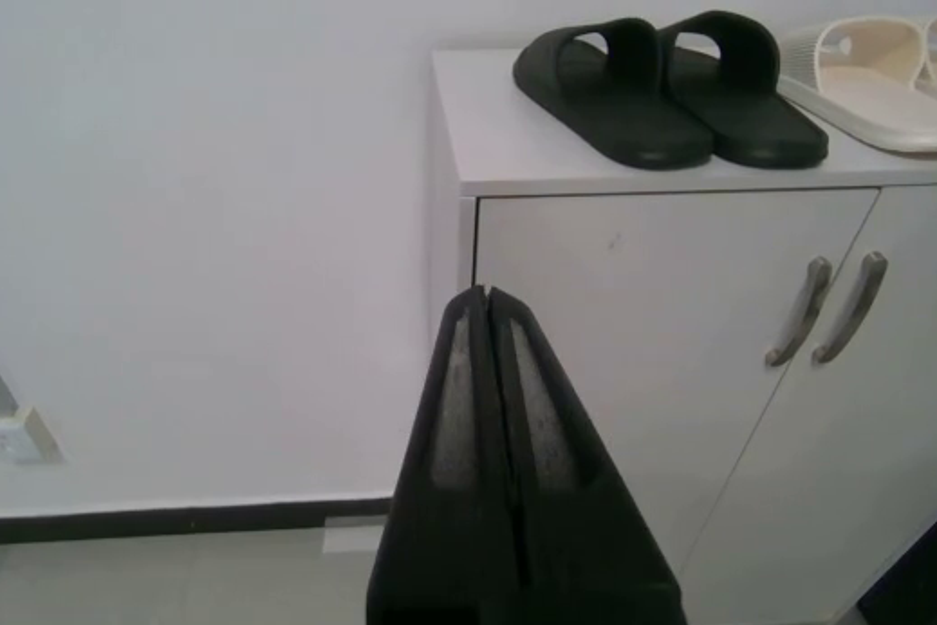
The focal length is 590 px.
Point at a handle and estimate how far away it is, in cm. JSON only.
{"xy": [876, 262], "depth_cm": 33.5}
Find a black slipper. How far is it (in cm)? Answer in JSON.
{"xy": [598, 91], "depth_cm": 34.8}
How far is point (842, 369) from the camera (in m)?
0.40
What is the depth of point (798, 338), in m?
0.37
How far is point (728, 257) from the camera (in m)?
0.33
